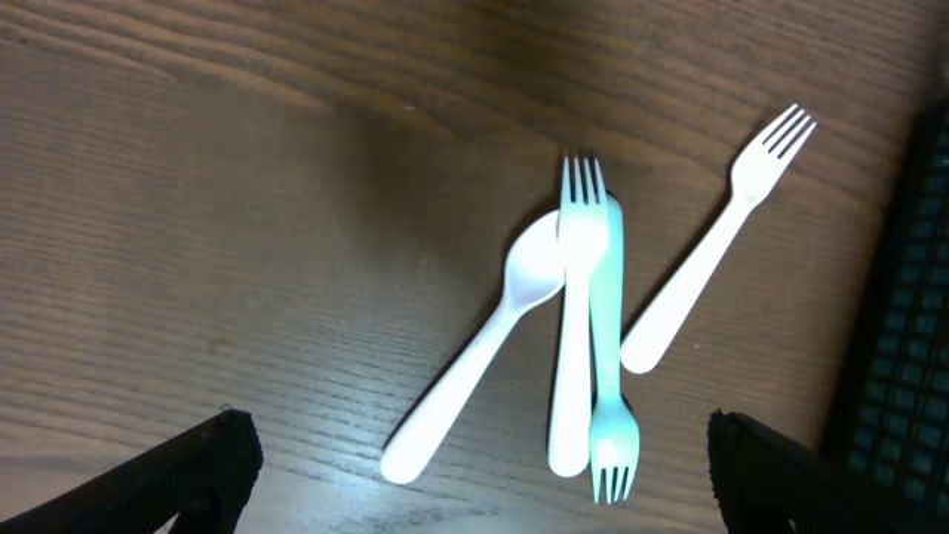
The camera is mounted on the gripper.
Prompt: Tell me how much farther the gripper must advance to line up with the white fork at (571, 356).
Response: Roughly 129mm

Prompt: Would the tool's pointing direction hit within 37mm of the white spoon at (461, 370)? True or false?
Response: False

Prompt: In 3D, how far are the fingertips from the teal fork at (608, 327)?
Response: Roughly 165mm

Prompt: The white spoon at (461, 370): how far in front of the fingers, along the direction the hand points?
Response: Roughly 121mm

Prompt: How far is the white fork at (571, 356) displaced sideways from the gripper fingers?
Response: Right 48mm

